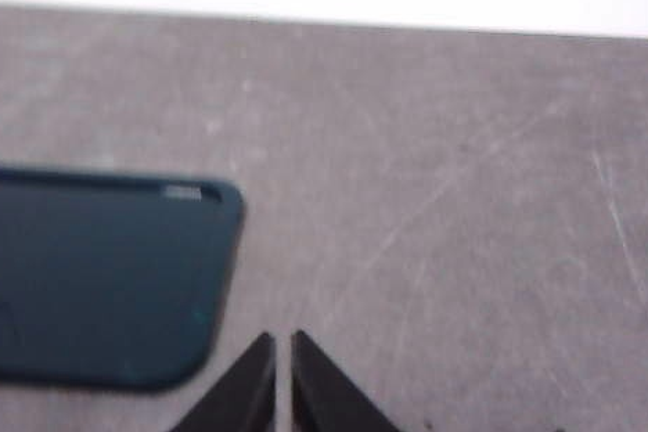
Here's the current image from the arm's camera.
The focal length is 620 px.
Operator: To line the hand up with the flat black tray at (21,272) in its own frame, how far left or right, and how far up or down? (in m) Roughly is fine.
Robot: 0.13 m to the left, 0.08 m down
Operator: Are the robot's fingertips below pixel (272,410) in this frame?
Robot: nope
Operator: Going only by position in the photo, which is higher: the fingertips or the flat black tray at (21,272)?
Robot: the flat black tray at (21,272)
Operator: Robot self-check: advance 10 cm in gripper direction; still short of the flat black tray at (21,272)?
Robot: yep
